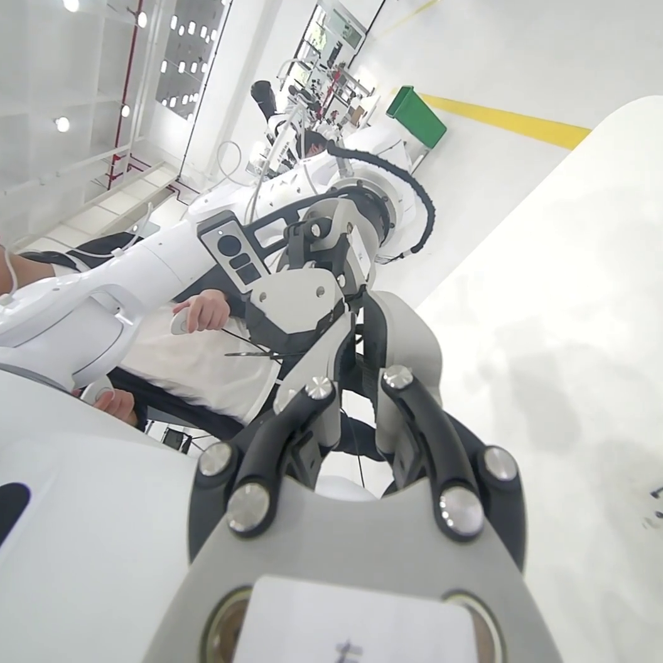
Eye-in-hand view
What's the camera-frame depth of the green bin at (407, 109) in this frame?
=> approximately 91.4 in
